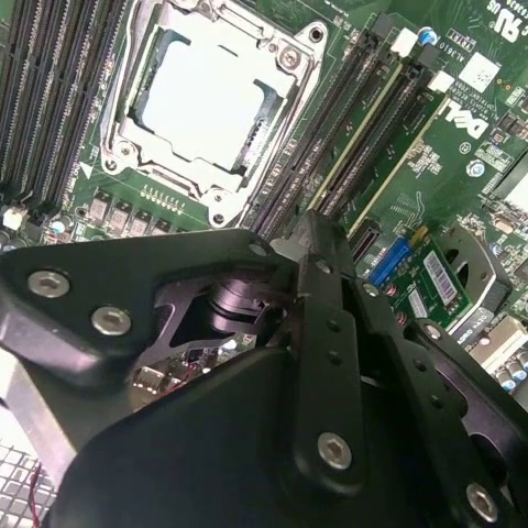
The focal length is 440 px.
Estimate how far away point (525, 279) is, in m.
0.230
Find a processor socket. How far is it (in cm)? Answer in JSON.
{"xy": [217, 83], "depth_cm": 17.9}
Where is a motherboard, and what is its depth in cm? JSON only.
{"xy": [465, 132], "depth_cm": 19.3}
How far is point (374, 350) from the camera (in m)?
0.107
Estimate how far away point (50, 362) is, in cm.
6.8
